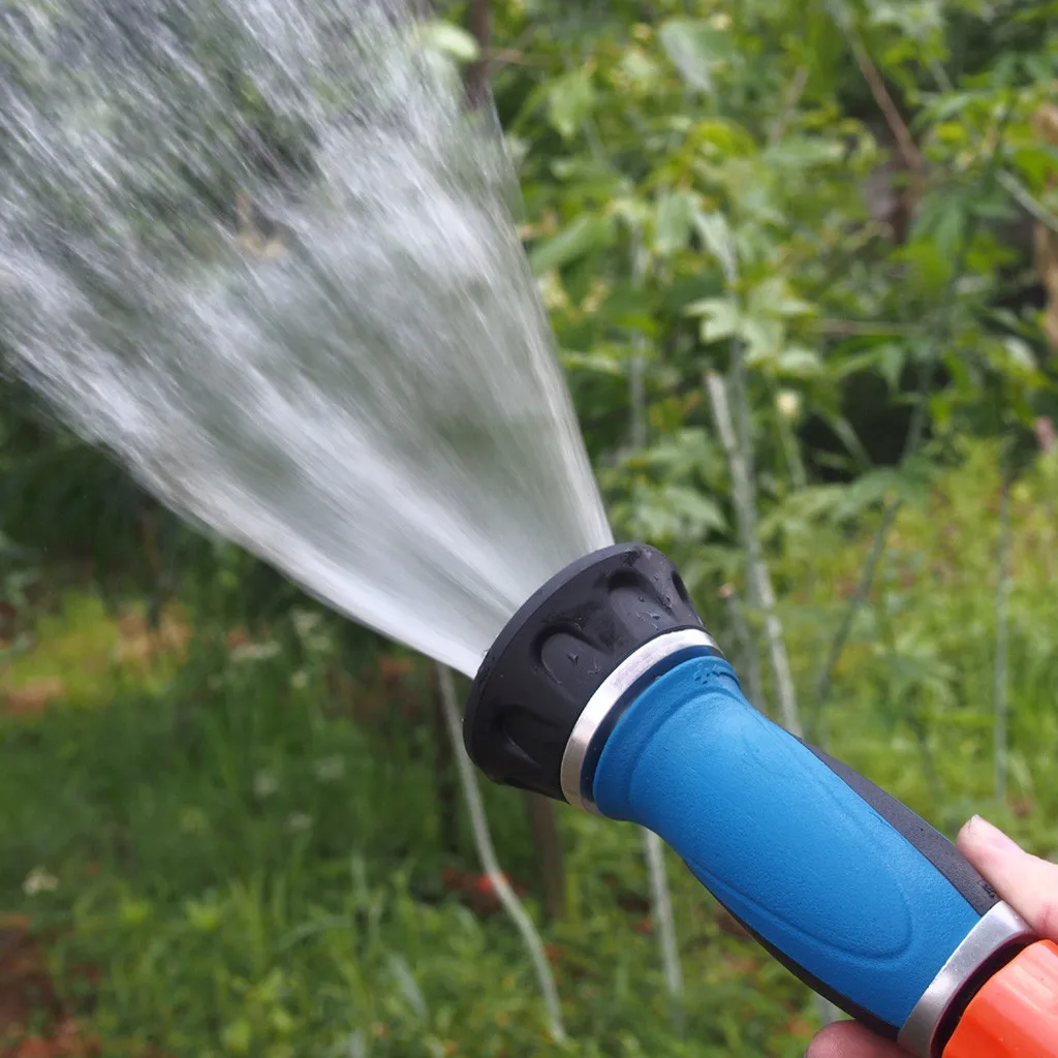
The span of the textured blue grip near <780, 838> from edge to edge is 3.6 centimeters.
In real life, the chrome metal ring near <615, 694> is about 4.2 centimeters long.
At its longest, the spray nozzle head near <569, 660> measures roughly 6.1 centimeters.
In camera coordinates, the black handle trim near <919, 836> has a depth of 34.5 centimeters.
